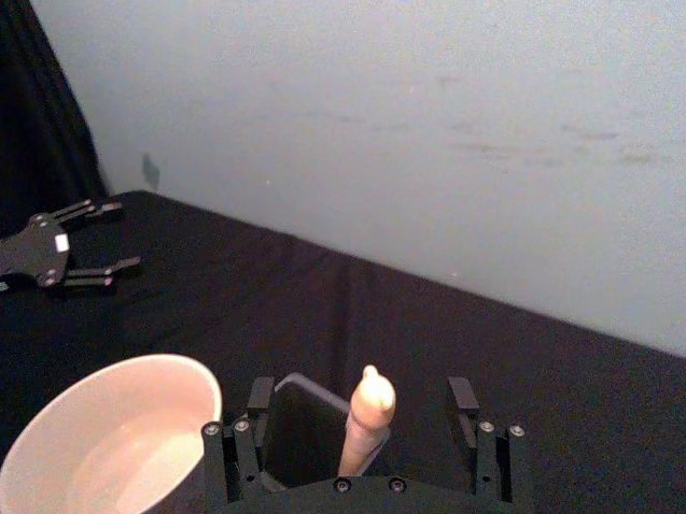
how far away is the surface at (219, 210) from the camera in this shot
(A) 1261 millimetres
(B) 714 millimetres

B

The handle at (365, 428) and the surface at (69, 268): distance?
(A) 195 millimetres
(B) 310 millimetres

B

Say which is nearer to the lens: the handle at (365, 428) or the surface at (69, 268).
(A) the surface at (69, 268)
(B) the handle at (365, 428)

B

Estimate the camera's range to the surface at (82, 171).
(A) 898 millimetres
(B) 1691 millimetres
(C) 477 millimetres

A

hey which is further back, the surface at (502, 438) or the surface at (243, 22)
(A) the surface at (502, 438)
(B) the surface at (243, 22)

B

For the log: distance between the surface at (423, 187) and the surface at (348, 34)?
(A) 169 millimetres
(B) 237 millimetres
(C) 86 millimetres
(D) 120 millimetres

A

